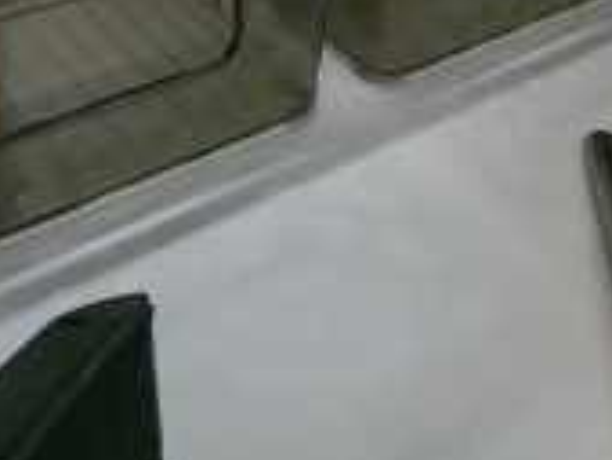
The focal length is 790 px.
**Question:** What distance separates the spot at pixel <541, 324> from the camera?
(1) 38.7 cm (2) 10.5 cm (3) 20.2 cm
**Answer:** (3)

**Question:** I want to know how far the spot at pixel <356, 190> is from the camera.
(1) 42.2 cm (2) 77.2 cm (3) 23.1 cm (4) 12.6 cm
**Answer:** (3)

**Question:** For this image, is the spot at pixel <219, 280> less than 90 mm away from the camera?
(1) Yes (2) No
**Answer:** (2)

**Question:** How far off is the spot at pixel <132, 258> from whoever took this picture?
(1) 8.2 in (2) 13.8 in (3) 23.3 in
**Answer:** (1)

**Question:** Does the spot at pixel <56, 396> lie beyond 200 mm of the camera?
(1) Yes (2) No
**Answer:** (2)

